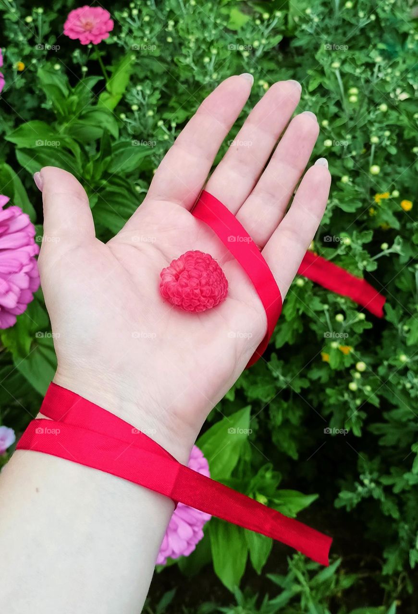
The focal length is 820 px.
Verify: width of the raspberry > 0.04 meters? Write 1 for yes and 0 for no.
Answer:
0
